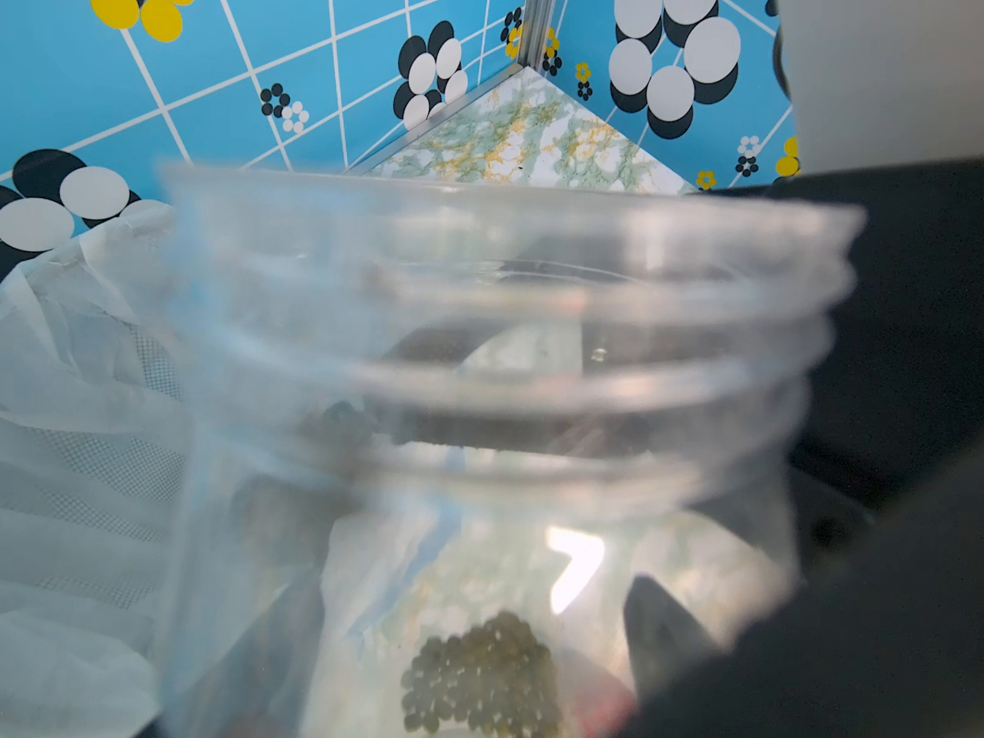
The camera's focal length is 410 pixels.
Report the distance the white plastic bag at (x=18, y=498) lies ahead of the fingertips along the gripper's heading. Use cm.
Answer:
The white plastic bag at (x=18, y=498): 9.3 centimetres.
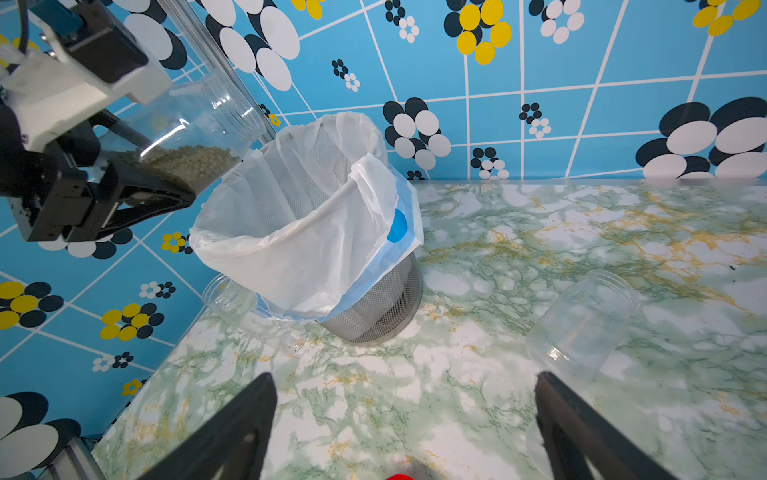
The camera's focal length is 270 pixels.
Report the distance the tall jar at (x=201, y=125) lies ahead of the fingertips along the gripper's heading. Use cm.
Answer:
The tall jar at (x=201, y=125): 18.4 centimetres.
